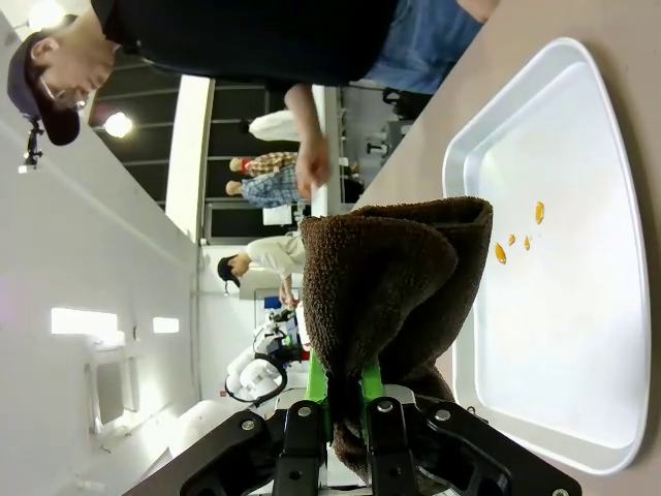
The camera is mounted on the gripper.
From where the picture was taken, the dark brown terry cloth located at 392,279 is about 11 cm away.
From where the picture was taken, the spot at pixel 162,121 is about 631 cm away.
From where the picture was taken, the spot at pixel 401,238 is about 11 cm away.
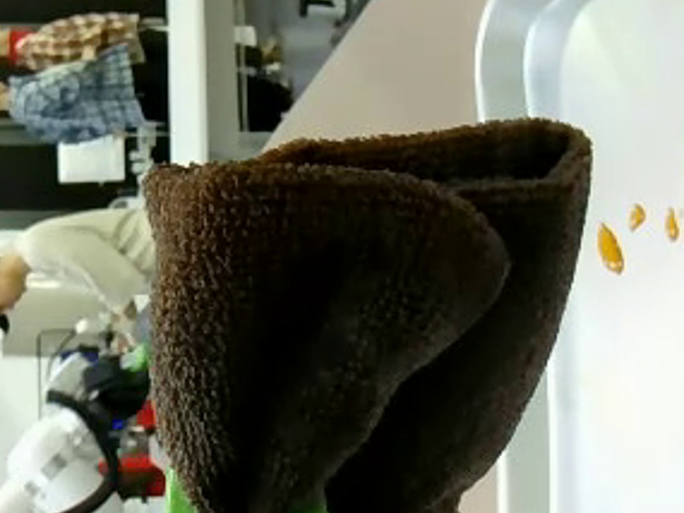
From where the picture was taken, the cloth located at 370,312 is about 11 cm away.
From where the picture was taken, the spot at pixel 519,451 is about 48 cm away.
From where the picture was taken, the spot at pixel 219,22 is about 210 cm away.
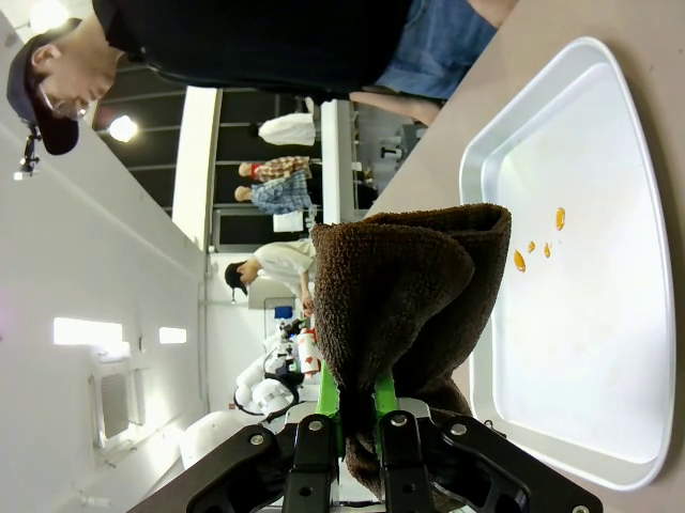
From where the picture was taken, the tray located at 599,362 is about 27 cm away.
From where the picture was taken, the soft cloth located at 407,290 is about 11 cm away.
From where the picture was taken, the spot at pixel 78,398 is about 218 cm away.
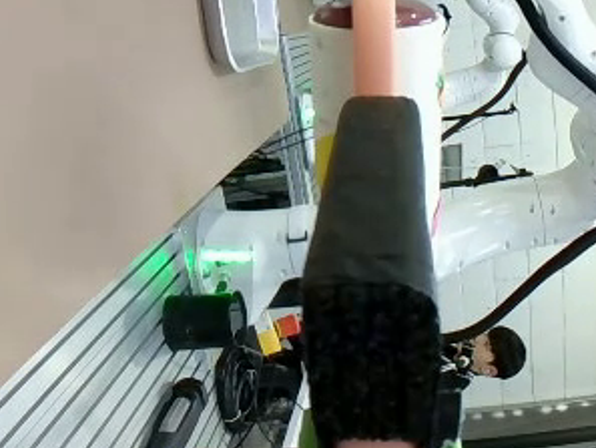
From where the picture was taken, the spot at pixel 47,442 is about 66 cm away.
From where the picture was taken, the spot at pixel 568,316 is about 422 cm away.
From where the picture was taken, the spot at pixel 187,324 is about 99 cm away.
